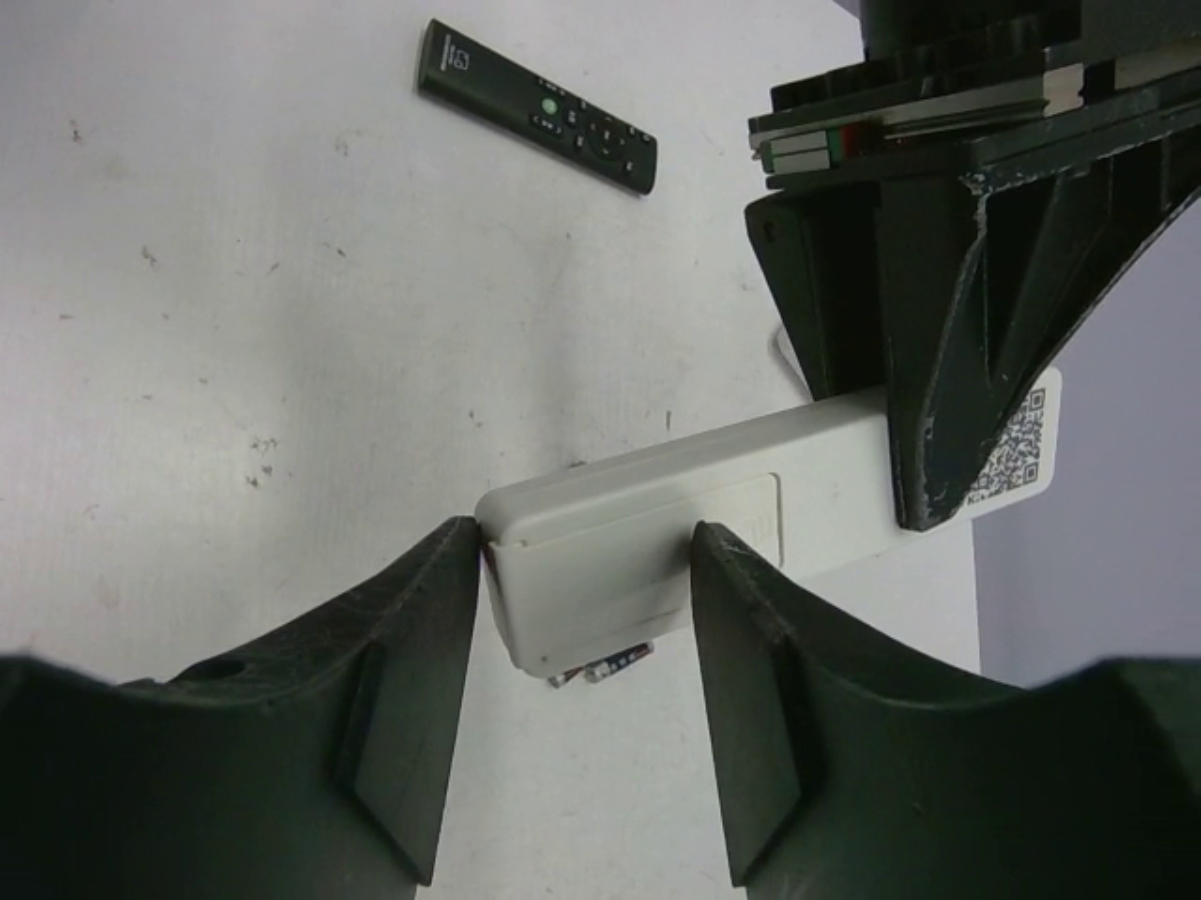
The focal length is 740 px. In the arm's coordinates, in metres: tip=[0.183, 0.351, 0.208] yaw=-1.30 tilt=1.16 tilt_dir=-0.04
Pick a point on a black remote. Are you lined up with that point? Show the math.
Black remote: pixel (464, 74)
Going straight down, the gripper lands at: (582, 540)
Gap right in the image ~ 0.055 m (measured parallel to the ground, though from here the point appears left of the landing spot)
Gap up in the image ~ 0.254 m
Image right, in the arm's axes = (cos(yaw), sin(yaw)) = (cos(-1.30), sin(-1.30)) = (0.267, -0.964)
Image up, in the arm's axes = (-sin(yaw), cos(yaw)) = (0.964, 0.267)
Move = gap right * image right + gap up * image up = 0.055 * (0.267, -0.964) + 0.254 * (0.964, 0.267) = (0.260, 0.015) m
New position = tip + move = (0.183, 0.351) + (0.260, 0.015) = (0.443, 0.366) m
Length of the move = sqrt(0.260**2 + 0.015**2) = 0.260 m
Lined up (within 0.02 m)? 0.260 >= 0.02, so no
